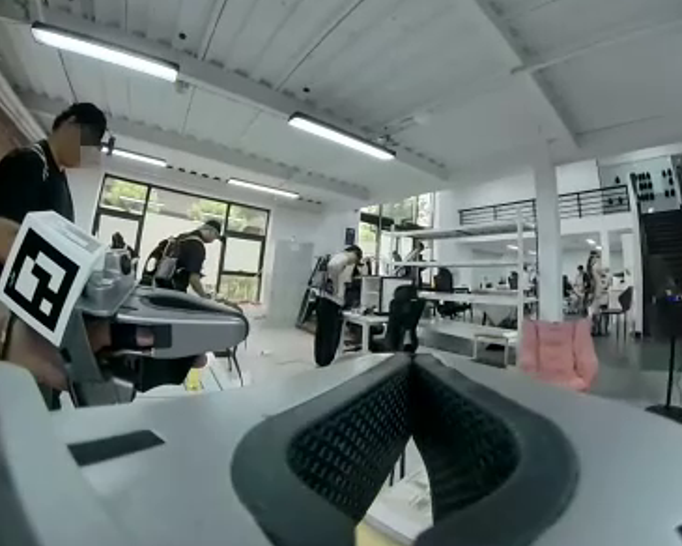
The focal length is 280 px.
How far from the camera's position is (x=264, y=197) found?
568.0 centimetres

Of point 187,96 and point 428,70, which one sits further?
point 187,96

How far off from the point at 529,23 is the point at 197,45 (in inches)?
103.74

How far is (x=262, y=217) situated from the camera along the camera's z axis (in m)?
5.780

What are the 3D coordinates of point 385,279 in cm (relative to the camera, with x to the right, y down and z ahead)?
(52.1, 8.5, 336.1)

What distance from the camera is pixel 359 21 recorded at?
59.06 inches

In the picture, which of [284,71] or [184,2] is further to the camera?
[284,71]

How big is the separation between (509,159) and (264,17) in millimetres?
3112

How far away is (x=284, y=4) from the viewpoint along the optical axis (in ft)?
4.702

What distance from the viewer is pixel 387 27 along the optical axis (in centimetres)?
150.5

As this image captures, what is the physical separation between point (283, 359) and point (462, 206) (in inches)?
172.32

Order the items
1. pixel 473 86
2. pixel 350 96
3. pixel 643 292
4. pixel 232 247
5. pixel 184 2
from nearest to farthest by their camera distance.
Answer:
pixel 184 2 < pixel 473 86 < pixel 350 96 < pixel 643 292 < pixel 232 247

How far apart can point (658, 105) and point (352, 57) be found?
117.05 inches

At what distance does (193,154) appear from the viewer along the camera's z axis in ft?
13.166

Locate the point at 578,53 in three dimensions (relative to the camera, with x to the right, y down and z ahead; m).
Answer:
(1.462, -1.378, 1.052)

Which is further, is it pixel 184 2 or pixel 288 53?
pixel 288 53

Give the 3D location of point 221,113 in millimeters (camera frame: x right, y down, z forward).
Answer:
(-1523, -1831, 3083)

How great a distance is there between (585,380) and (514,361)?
2.990 feet

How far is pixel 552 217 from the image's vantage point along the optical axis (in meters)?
2.531

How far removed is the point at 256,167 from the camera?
450.1 centimetres

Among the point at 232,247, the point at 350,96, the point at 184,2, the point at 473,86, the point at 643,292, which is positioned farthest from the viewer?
the point at 232,247

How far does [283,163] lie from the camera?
466.0 cm

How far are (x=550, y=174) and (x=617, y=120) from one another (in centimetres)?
98.1
